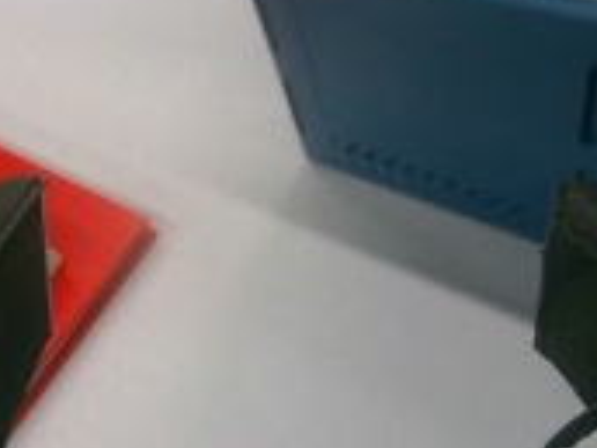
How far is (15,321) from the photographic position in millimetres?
83

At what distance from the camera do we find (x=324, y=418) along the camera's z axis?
0.205m

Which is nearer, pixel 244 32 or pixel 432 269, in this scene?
pixel 432 269

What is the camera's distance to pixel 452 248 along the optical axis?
0.221 metres

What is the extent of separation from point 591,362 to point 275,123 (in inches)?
7.05

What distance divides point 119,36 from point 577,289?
0.247 m

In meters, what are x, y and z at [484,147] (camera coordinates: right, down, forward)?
(0.045, -0.019, 0.191)

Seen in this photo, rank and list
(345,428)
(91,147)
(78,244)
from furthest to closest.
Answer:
(91,147), (78,244), (345,428)

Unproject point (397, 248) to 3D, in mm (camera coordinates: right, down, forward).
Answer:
(28, 7, 224)

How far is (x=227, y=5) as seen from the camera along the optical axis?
0.965ft

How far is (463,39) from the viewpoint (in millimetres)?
162

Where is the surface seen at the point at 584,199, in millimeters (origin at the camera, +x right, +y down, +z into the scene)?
(33, -3, 92)

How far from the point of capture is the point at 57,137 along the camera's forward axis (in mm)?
278

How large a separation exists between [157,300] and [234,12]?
12.3cm

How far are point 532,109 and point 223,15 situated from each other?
0.516 feet

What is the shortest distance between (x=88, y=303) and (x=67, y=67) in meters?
0.115

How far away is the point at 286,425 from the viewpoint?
20.6cm

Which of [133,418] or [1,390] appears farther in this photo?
[133,418]

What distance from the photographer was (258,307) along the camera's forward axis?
22.5 centimetres

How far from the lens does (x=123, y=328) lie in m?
0.231

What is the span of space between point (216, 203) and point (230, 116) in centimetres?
3.6

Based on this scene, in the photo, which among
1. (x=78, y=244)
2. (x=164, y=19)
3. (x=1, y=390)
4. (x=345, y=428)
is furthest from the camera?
(x=164, y=19)

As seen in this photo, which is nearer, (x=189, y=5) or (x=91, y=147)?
(x=91, y=147)
